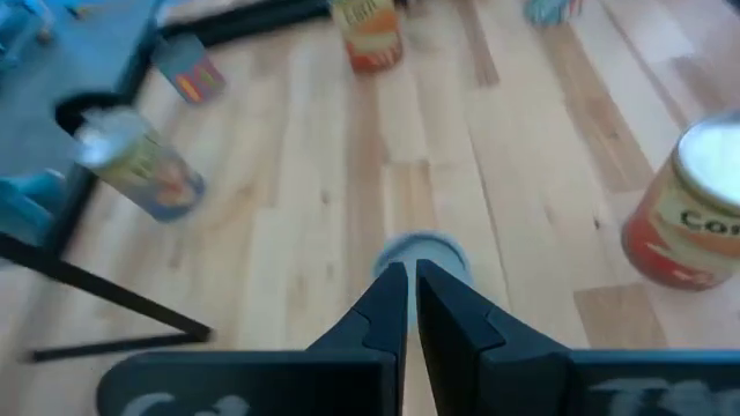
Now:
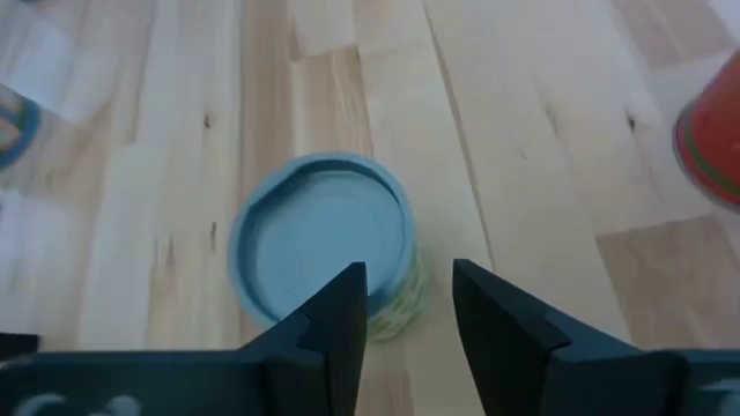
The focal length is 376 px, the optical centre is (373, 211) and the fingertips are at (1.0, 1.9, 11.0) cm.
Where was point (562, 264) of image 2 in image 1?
[552, 306]
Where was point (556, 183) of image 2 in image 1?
[550, 256]
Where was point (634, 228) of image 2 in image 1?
[596, 288]
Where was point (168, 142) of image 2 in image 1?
[297, 210]
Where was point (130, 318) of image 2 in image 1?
[274, 321]
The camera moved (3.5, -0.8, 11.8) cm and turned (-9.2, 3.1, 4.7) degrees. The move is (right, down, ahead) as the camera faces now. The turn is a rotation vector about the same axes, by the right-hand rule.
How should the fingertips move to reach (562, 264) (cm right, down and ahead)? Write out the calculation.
In image 1: (552, 306)
Lens distortion: small
Without the rotation = (552, 306) rotated by (9.2, -3.1, -4.7) degrees = (528, 229)
Disparity in y = 229 - 264 = -35 px
Pixels from centre = 229 - 211 = 18 px
Depth = (focal length × move down - pixels from centre × move ahead) / disparity = (376 × (-0.8) - 18 × 11.8) / (-35) = (-300.8 - 212.4) / (-35) = -513.2 / (-35) = 14.7 cm
Right of the camera = (x - centre x) × depth / focal length = (562 - 373) × 14.7 / 376 = 7.4 cm
Down from the camera = (y - centre y) × depth / focal length = (264 - 211) × 14.7 / 376 = 2.1 cm
Offset = (right, down, depth) - fingertips = (7.4, 2.1, 14.7) - (1.0, 1.9, 11.0) = (6.4, 0.2, 3.7) cm
Is that point where the fingertips would close? no
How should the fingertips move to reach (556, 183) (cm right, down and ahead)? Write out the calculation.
In image 1: (550, 256)
Lens distortion: small
Without the rotation = (550, 256) rotated by (9.2, -3.1, -4.7) degrees = (526, 182)
Disparity in x = 526 - 556 = -30 px
Pixels from centre = 526 - 373 = 153 px
Depth = (focal length × move right - pixels from centre × move ahead) / disparity = (376 × 3.5 - 153 × 11.8) / (-30) = (1316 - 1805.4) / (-30) = -489.4 / (-30) = 16.3 cm
Right of the camera = (x - centre x) × depth / focal length = (556 - 373) × 16.3 / 376 = 7.9 cm
Down from the camera = (y - centre y) × depth / focal length = (183 - 211) × 16.3 / 376 = -1.2 cm
Offset = (right, down, depth) - fingertips = (7.9, -1.2, 16.3) - (1.0, 1.9, 11.0) = (6.9, -3.1, 5.3) cm
Is that point where the fingertips would close? no
